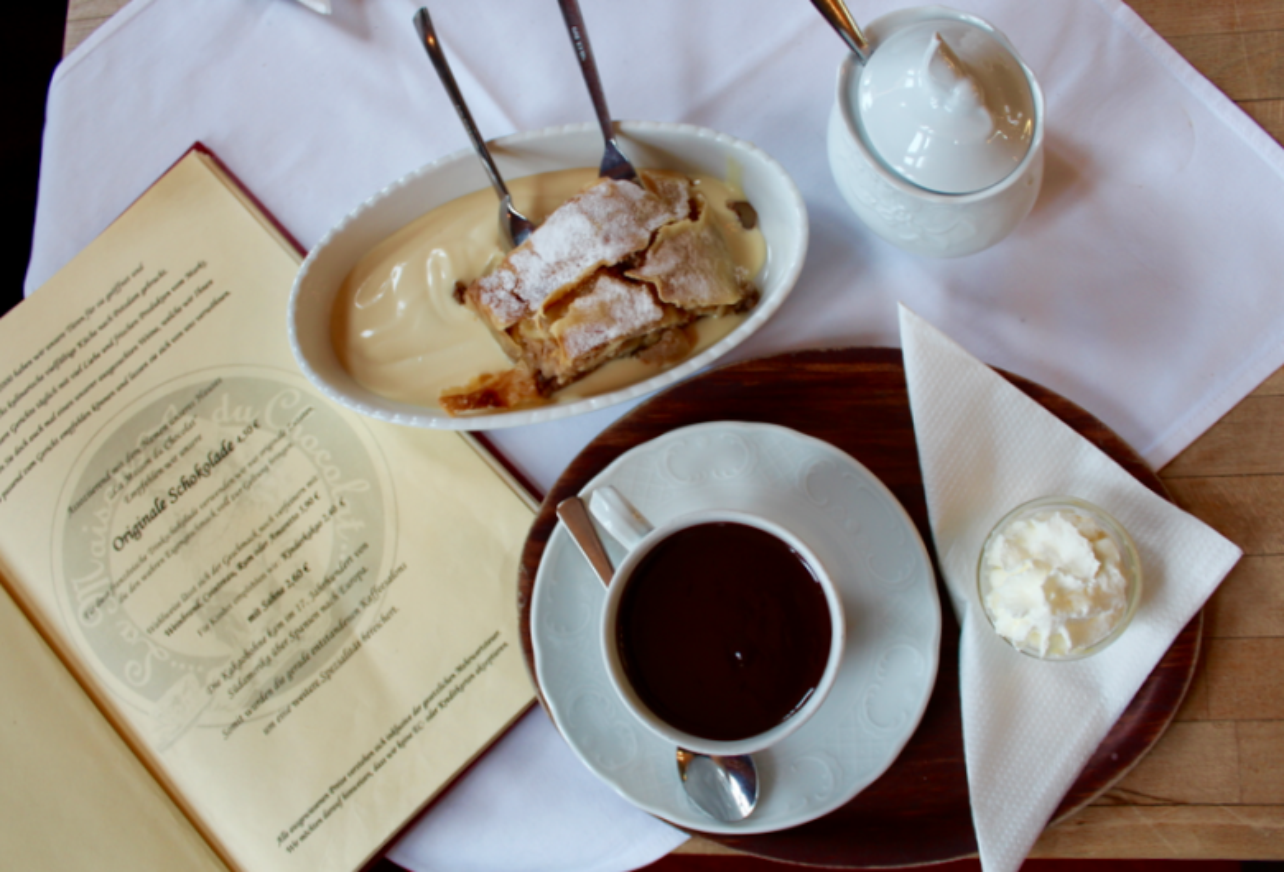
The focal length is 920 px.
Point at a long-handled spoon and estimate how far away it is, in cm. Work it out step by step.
Pixel: (693, 767)
Opposite edges: (565, 500), (739, 820)
Apparent span = √((739 - 565)² + (820 - 500)²) = 364 px
Actual span ≈ 13.8 cm
Depth = focal length · actual span / apparent span = 920 · 13.8 / 364 = 34.9 cm
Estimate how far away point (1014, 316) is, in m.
0.385
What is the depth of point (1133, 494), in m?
0.348
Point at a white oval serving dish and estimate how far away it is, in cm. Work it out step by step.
Pixel: (529, 162)
Opposite edges: (287, 315), (795, 186)
Apparent span = √((795 - 287)² + (315 - 186)²) = 524 px
Actual span ≈ 21.9 cm
Depth = focal length · actual span / apparent span = 920 · 21.9 / 524 = 38.5 cm
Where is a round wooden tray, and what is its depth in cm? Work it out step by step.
Pixel: (889, 453)
Opposite edges: (721, 369), (1057, 818)
Apparent span = √((1057 - 721)² + (818 - 369)²) = 561 px
Actual span ≈ 22.2 cm
Depth = focal length · actual span / apparent span = 920 · 22.2 / 561 = 36.4 cm
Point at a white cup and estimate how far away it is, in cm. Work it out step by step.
Pixel: (626, 578)
Opposite edges: (590, 505), (810, 716)
Apparent span = √((810 - 590)² + (716 - 505)²) = 305 px
Actual span ≈ 10.7 cm
Depth = focal length · actual span / apparent span = 920 · 10.7 / 305 = 32.3 cm
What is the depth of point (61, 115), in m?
0.440
